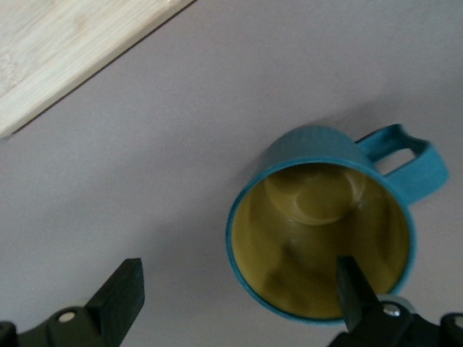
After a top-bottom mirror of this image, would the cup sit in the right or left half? right
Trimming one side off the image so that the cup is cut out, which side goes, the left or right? right
